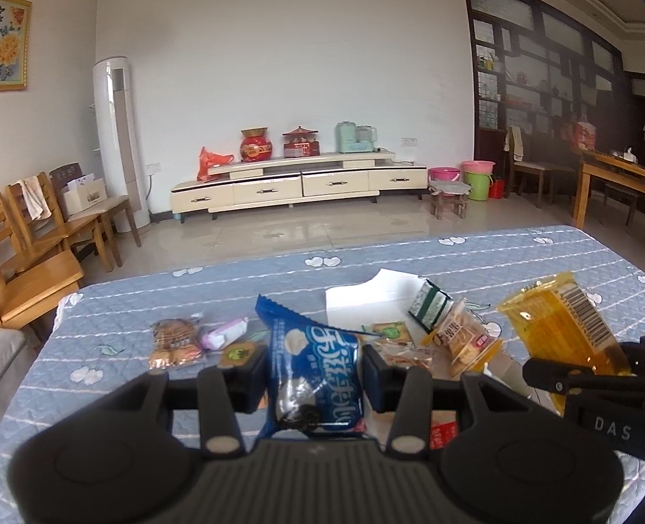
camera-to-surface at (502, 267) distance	20.7 in
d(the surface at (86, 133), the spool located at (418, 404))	no spool in view
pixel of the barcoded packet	(567, 321)
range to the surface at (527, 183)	108.9 in
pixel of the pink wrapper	(227, 333)
